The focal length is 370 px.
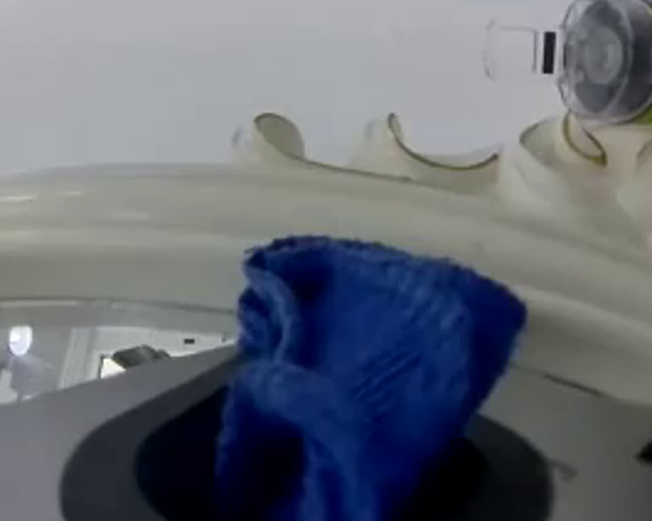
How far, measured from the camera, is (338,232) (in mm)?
127

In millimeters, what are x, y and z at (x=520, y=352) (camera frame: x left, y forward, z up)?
(-72, 136, -37)

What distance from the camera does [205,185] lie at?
0.441 ft

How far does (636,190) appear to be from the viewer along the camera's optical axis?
0.167 m

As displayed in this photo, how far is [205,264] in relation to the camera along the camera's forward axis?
0.402ft

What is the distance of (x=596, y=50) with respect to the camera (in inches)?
4.85

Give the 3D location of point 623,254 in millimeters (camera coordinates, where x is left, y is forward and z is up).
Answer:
(-120, 134, -4)

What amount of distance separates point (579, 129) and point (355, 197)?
15.5 cm

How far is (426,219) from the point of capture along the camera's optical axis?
13.4cm

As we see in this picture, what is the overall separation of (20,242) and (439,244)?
0.149m

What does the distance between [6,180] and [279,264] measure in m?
0.131

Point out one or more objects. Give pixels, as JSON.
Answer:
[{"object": "cloth", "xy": [355, 382]}]

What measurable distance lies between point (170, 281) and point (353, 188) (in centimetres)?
7.5

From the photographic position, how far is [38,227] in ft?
0.379

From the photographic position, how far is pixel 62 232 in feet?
0.380
